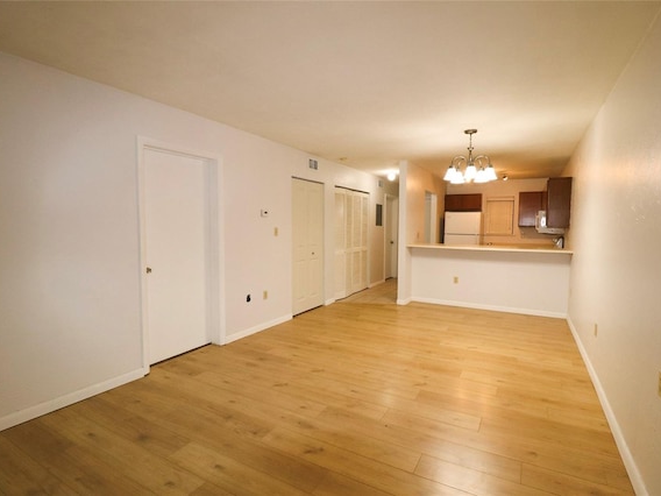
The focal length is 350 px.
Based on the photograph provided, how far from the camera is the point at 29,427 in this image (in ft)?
7.51

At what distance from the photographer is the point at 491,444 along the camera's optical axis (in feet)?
6.72

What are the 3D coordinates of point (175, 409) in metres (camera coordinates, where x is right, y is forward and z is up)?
(-1.11, 2.50, -1.16)

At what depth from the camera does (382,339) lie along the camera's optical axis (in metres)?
3.95

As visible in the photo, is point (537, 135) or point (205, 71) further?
point (537, 135)

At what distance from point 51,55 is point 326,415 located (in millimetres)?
2975

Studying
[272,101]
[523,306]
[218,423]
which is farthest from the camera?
[523,306]

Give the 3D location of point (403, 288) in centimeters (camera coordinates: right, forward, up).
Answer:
(120, 563, -66)

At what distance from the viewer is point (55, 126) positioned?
2443 mm

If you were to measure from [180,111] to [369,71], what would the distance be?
1892mm

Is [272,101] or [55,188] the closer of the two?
[55,188]

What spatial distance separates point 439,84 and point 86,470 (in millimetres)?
3305

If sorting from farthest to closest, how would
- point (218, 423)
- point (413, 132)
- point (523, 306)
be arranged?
point (523, 306)
point (413, 132)
point (218, 423)

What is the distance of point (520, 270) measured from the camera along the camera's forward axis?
16.6 feet

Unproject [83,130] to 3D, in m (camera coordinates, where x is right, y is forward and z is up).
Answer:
(-1.82, 2.58, 0.86)

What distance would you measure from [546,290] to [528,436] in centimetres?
339

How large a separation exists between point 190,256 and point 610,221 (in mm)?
3672

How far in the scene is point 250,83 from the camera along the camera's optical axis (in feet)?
8.65

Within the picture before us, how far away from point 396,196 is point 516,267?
12.0ft

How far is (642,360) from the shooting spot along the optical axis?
67.7 inches

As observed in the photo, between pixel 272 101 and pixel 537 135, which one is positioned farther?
pixel 537 135

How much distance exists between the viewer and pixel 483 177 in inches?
149

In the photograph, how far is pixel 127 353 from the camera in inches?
115
